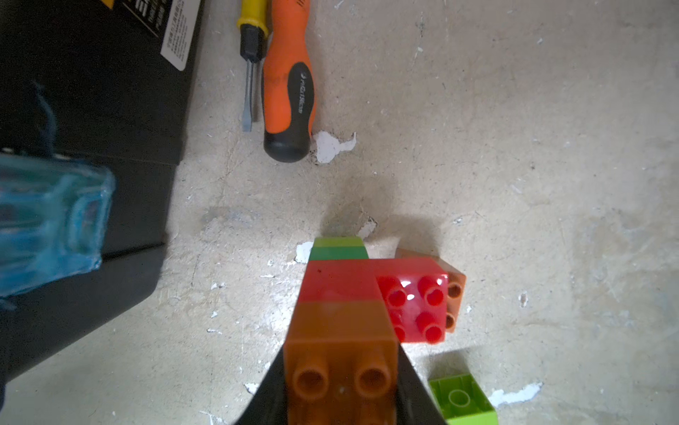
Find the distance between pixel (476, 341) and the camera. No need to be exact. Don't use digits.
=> Seventeen centimetres.
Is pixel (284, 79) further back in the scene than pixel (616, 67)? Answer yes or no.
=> No.
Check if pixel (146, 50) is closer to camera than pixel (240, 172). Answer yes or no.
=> Yes.
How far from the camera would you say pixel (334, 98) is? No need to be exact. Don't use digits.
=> Seventeen centimetres.
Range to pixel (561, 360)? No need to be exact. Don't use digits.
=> Seventeen centimetres.
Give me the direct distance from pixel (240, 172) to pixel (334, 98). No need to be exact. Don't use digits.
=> Eight centimetres.
